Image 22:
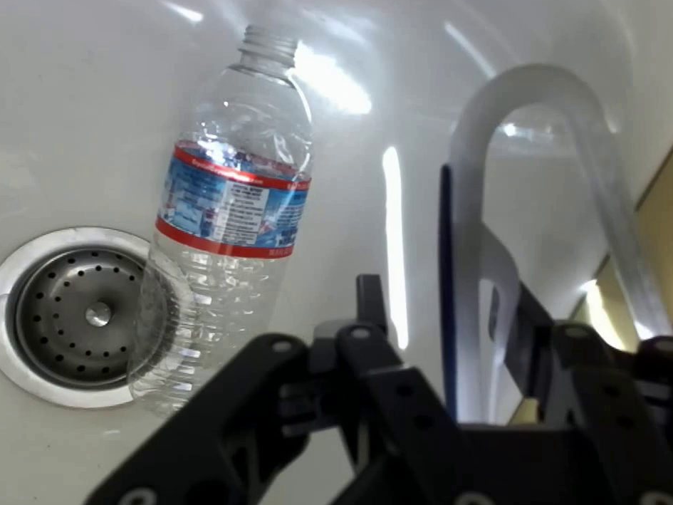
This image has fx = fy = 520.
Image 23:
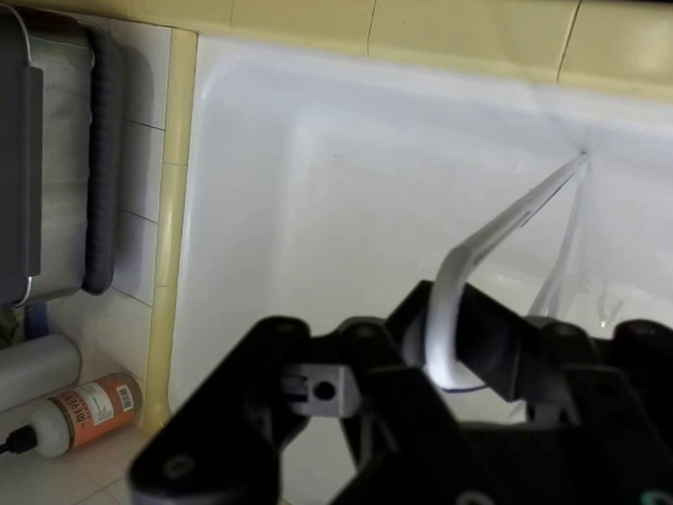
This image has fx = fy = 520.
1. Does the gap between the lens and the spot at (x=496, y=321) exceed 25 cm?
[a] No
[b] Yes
[a]
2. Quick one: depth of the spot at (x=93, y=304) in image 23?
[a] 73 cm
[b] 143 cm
[a]
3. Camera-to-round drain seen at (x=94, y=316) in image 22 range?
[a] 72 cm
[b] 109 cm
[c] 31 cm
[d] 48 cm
[c]
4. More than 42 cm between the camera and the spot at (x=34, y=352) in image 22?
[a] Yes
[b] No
[b]
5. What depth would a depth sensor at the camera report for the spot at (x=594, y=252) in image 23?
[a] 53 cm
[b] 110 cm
[a]
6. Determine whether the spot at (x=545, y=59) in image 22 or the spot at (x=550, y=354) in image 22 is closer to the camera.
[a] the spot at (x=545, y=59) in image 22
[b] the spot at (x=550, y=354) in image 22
[b]
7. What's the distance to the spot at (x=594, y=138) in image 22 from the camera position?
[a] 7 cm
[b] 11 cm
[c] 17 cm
[c]
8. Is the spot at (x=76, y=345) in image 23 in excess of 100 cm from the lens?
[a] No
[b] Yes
[a]
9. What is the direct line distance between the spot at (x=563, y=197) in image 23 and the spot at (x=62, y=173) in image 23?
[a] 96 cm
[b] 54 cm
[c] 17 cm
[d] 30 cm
[b]
